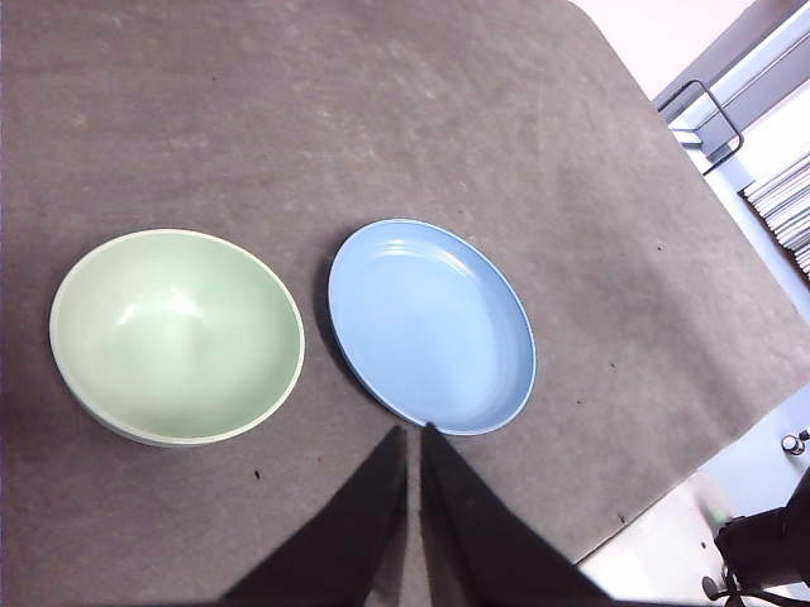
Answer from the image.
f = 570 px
(1) Suppose the image is mirrored so that its top and bottom trade places. Is the bowl located at x=175, y=337 then on the right or left side?
A. right B. left
Solution: B
(2) With col = 1 - int(2 * x / width), which index would the bowl located at x=175, y=337 get, column 0 or column 1?
A. column 0 B. column 1
Solution: B
